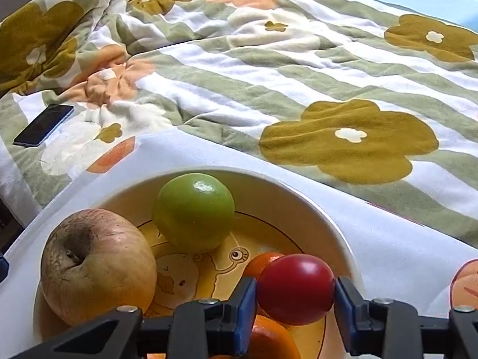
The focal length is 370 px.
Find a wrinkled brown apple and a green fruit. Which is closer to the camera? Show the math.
Wrinkled brown apple: at (99, 272), depth: about 16.5 cm
Green fruit: at (194, 212), depth: about 21.7 cm
Depths: 16.5 < 21.7
Answer: wrinkled brown apple
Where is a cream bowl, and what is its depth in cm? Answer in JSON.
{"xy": [322, 215], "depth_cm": 22.9}
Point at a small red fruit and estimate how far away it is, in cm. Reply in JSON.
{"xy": [296, 295], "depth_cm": 13.1}
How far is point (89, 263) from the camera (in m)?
0.166
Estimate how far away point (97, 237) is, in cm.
17.4
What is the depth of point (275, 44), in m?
0.852
